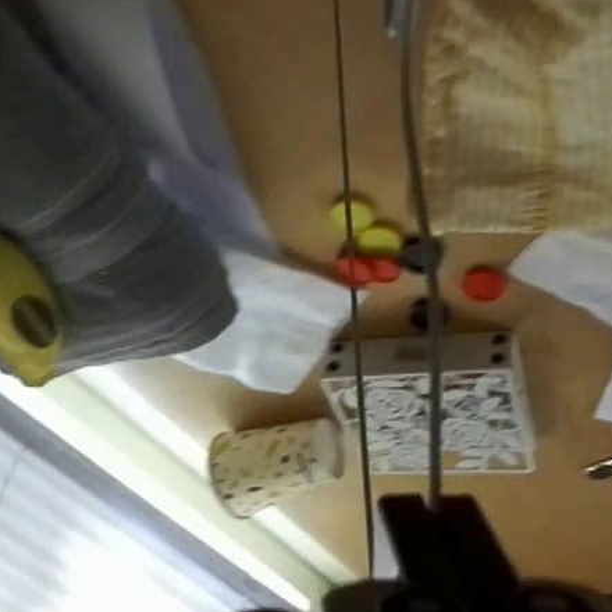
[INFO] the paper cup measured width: 67 millimeters.
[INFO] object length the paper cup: 122 millimeters.
